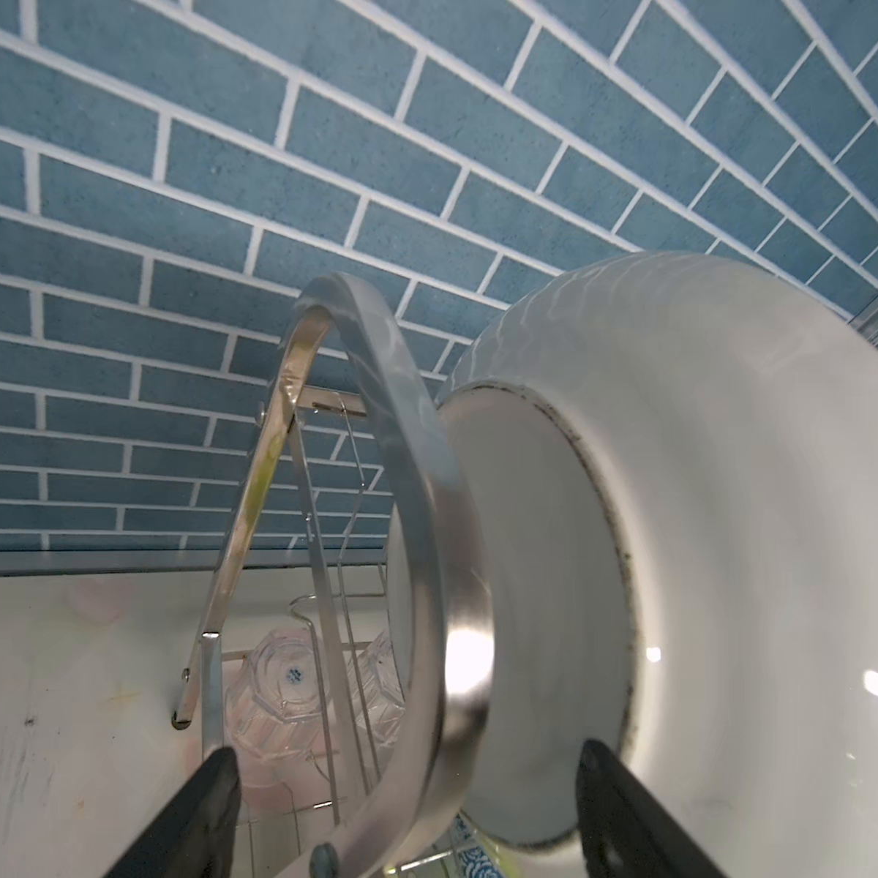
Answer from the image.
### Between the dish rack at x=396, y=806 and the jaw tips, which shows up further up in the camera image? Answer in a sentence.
The jaw tips are further up in the camera image.

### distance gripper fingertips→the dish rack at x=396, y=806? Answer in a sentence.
The dish rack at x=396, y=806 sits 0.018 metres from the gripper's fingertips.

